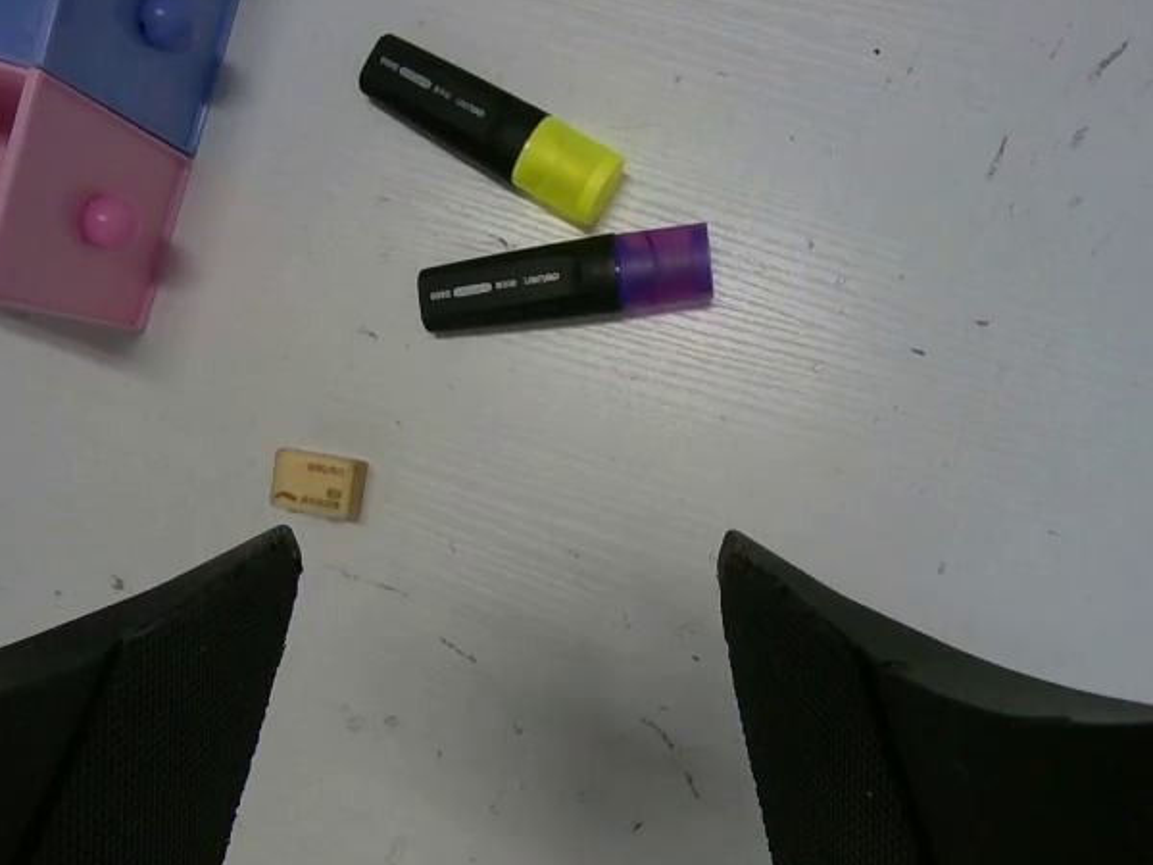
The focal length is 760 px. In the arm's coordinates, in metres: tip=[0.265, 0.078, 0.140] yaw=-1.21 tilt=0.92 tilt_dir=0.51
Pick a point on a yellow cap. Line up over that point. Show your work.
Yellow cap: at (573, 173)
Going straight down, the gripper lands at: (588, 513)
Gap right in the image ~ -0.005 m
Gap up in the image ~ 0.118 m
Image right, in the arm's axes = (cos(yaw), sin(yaw)) = (cos(-1.21), sin(-1.21)) = (0.353, -0.936)
Image up, in the arm's axes = (-sin(yaw), cos(yaw)) = (0.936, 0.353)
Move = gap right * image right + gap up * image up = -0.005 * (0.353, -0.936) + 0.118 * (0.936, 0.353) = (0.109, 0.046) m
Target = tip + move = (0.265, 0.078) + (0.109, 0.046) = (0.374, 0.124) m
Length of the move = sqrt(0.109**2 + 0.046**2) = 0.118 m
Lined up before moving (within 0.02 m)? 0.118 >= 0.02, so no
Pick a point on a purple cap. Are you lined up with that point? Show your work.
Purple cap: at (663, 264)
Going straight down, the gripper lands at: (588, 513)
Gap right in the image ~ 0.027 m
Gap up in the image ~ 0.086 m
Image right, in the arm's axes = (cos(yaw), sin(yaw)) = (cos(-1.21), sin(-1.21)) = (0.353, -0.936)
Image up, in the arm's axes = (-sin(yaw), cos(yaw)) = (0.936, 0.353)
Move = gap right * image right + gap up * image up = 0.027 * (0.353, -0.936) + 0.086 * (0.936, 0.353) = (0.090, 0.005) m
Target = tip + move = (0.265, 0.078) + (0.090, 0.005) = (0.355, 0.083) m
Length of the move = sqrt(0.090**2 + 0.005**2) = 0.090 m
Lined up (within 0.02 m)? 0.090 >= 0.02, so no
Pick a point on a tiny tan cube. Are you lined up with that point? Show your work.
Tiny tan cube: at (318, 485)
Going straight down, the gripper lands at: (588, 513)
Gap right in the image ~ -0.101 m
Gap up in the image ~ 0.009 m
Image right, in the arm's axes = (cos(yaw), sin(yaw)) = (cos(-1.21), sin(-1.21)) = (0.353, -0.936)
Image up, in the arm's axes = (-sin(yaw), cos(yaw)) = (0.936, 0.353)
Move = gap right * image right + gap up * image up = -0.101 * (0.353, -0.936) + 0.009 * (0.936, 0.353) = (-0.027, 0.098) m
Target = tip + move = (0.265, 0.078) + (-0.027, 0.098) = (0.238, 0.176) m
Length of the move = sqrt((-0.027)**2 + 0.098**2) = 0.102 m
Lined up (within 0.02 m)? 0.102 >= 0.02, so no
